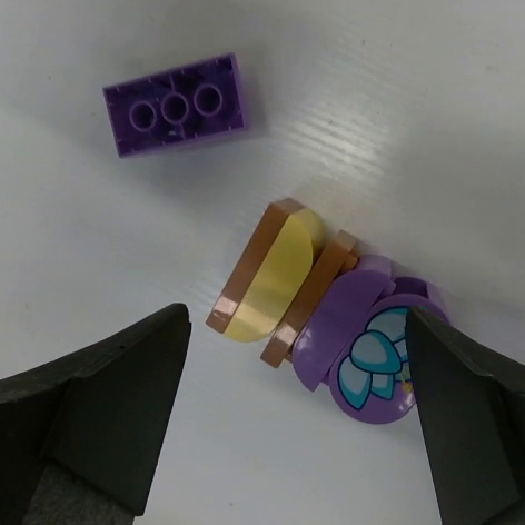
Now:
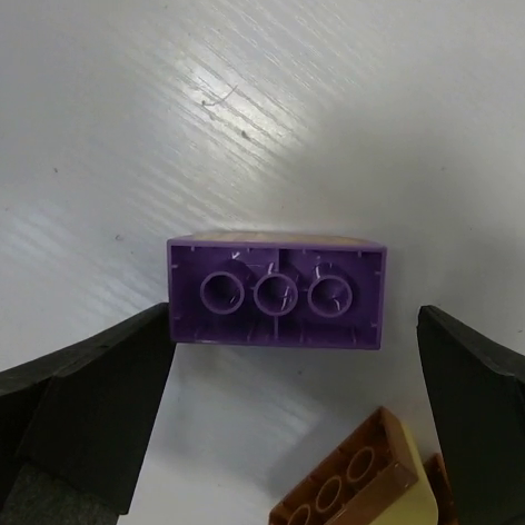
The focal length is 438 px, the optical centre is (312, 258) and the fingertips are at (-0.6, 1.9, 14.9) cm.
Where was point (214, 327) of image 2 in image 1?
[143, 141]
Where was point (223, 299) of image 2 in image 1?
[145, 122]
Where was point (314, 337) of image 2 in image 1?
[204, 131]
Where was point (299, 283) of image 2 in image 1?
[188, 97]
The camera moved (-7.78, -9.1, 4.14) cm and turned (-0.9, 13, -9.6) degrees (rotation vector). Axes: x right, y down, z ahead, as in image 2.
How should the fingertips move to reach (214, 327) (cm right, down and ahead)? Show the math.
In image 1: (143, 141)
Lens distortion: small
Without the rotation = (143, 141) rotated by (0.9, -13, 9.6) degrees = (42, 80)
Parallax in y = 80 - 327 = -247 px
Pixels from centre = 80 - 258 = -178 px
Depth = (focal length * move down - pixels from centre * move ahead) / parallax = (438 * (-9.1) - (-178) * 4.14) / (-247) = (-3985.8 - (-736.92)) / (-247) = -3248.88 / (-247) = 13.2 cm
Right of the camera = (x - centre x) * depth / focal length = (214 - 312) * 13.2 / 438 = -3.0 cm
Down from the camera = (y - centre y) * depth / focal length = (327 - 258) * 13.2 / 438 = 2.1 cm
From the fingertips = (right, down, depth) - fingertips = (-3.0, 2.1, 13.2) - (-0.6, 1.9, 14.9) = (-2.4, 0.2, -1.7) cm
Is that point where the fingertips would close? maybe
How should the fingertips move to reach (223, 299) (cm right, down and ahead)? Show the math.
In image 1: (145, 122)
Lens distortion: small
Without the rotation = (145, 122) rotated by (0.9, -13, 9.6) degrees = (48, 60)
Parallax in y = 60 - 299 = -239 px
Pixels from centre = 60 - 258 = -198 px
Depth = (focal length * move down - pixels from centre * move ahead) / parallax = (438 * (-9.1) - (-198) * 4.14) / (-239) = (-3985.8 - (-819.72)) / (-239) = -3166.08 / (-239) = 13.2 cm
Right of the camera = (x - centre x) * depth / focal length = (223 - 312) * 13.2 / 438 = -2.7 cm
Down from the camera = (y - centre y) * depth / focal length = (299 - 258) * 13.2 / 438 = 1.2 cm
From the fingertips = (right, down, depth) - fingertips = (-2.7, 1.2, 13.2) - (-0.6, 1.9, 14.9) = (-2.1, -0.7, -1.7) cm
Is that point where the fingertips would close? maybe
